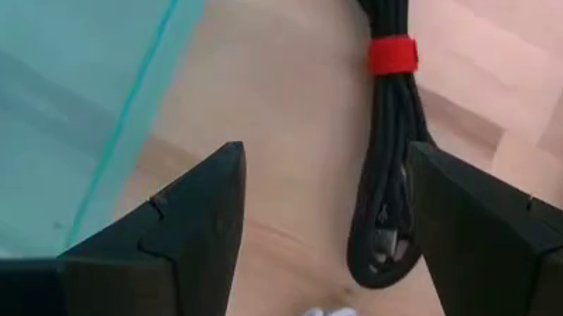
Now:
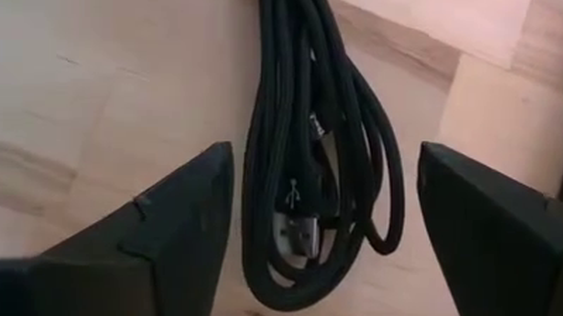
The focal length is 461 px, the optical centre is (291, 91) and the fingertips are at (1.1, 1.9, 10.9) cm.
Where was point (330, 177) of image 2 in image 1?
[407, 205]
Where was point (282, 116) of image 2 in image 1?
[385, 168]
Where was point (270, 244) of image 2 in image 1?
[368, 246]
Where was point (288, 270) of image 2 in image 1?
[375, 262]
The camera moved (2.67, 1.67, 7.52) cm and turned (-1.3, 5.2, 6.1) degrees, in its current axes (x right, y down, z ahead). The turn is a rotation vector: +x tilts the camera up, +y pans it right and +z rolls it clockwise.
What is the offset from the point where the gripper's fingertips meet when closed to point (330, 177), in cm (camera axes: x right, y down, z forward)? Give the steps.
In image 1: (407, 205)
Lens distortion: small
Corrected for the turn = (407, 205) rotated by (1.3, -5.2, -6.1) degrees = (374, 181)
Shift in x = 374 − 330 = 44 px
Pixels from centre = 374 − 291 = 83 px
Depth = (focal length × move right − pixels from centre × move ahead) / shift = (461 × 2.67 − 83 × 7.52) / 44 = (1230.87 − 624.16) / 44 = 606.71 / 44 = 13.8 cm
Right of the camera = (x − centre x) × depth / focal length = (330 − 291) × 13.8 / 461 = 1.2 cm
Down from the camera = (y − centre y) × depth / focal length = (177 − 91) × 13.8 / 461 = 2.6 cm
Offset = (right, down, depth) − fingertips = (1.2, 2.6, 13.8) − (1.1, 1.9, 10.9) = (0.1, 0.7, 2.9) cm
Is that point where the fingertips would close? no
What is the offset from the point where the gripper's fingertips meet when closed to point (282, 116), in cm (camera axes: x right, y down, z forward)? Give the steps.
In image 1: (385, 168)
Lens distortion: small
Corrected for the turn = (385, 168) rotated by (1.3, -5.2, -6.1) degrees = (349, 148)
Shift in x = 349 − 282 = 67 px
Pixels from centre = 349 − 291 = 58 px
Depth = (focal length × move right − pixels from centre × move ahead) / shift = (461 × 2.67 − 58 × 7.52) / 67 = (1230.87 − 436.16) / 67 = 794.71 / 67 = 11.9 cm
Right of the camera = (x − centre x) × depth / focal length = (282 − 291) × 11.9 / 461 = -0.2 cm
Down from the camera = (y − centre y) × depth / focal length = (116 − 91) × 11.9 / 461 = 0.6 cm
Offset = (right, down, depth) − fingertips = (-0.2, 0.6, 11.9) − (1.1, 1.9, 10.9) = (-1.3, -1.3, 1.0) cm
Is that point where the fingertips would close? maybe
